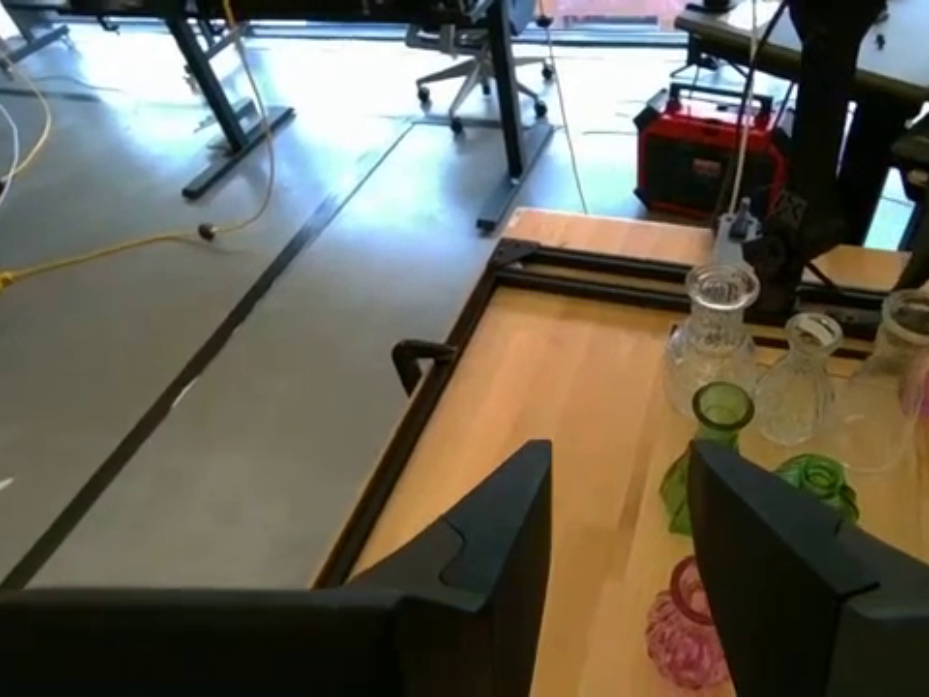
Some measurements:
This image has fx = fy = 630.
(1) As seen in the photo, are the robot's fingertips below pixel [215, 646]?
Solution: No.
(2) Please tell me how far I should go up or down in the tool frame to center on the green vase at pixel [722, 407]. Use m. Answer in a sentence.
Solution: It's 0.103 metres down.
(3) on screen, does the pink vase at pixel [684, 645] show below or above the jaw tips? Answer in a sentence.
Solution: In the picture, the pink vase at pixel [684, 645] is below the jaw tips.
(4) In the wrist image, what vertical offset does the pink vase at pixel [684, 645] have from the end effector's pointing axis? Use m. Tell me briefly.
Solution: Approximately 0.238 metres down.
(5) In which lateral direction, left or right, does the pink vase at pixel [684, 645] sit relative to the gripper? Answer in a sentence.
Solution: For the pink vase at pixel [684, 645], it's right.
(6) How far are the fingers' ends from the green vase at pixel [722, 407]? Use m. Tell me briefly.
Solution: Looks like 0.282 metres.
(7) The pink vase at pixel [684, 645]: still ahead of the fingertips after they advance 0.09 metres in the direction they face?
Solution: yes
